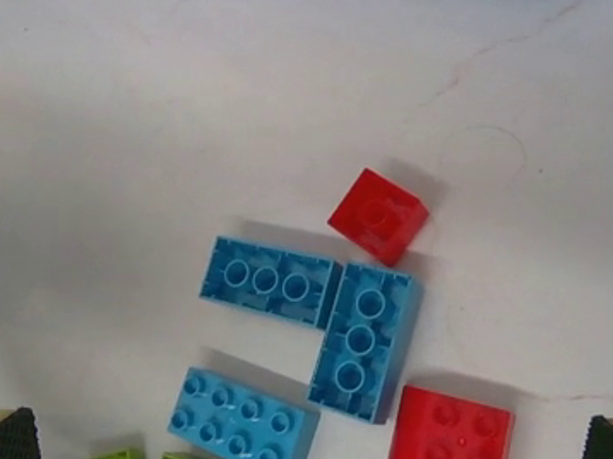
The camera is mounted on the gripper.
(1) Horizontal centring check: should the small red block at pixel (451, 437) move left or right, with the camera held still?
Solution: left
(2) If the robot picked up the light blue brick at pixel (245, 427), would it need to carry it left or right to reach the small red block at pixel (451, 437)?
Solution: right
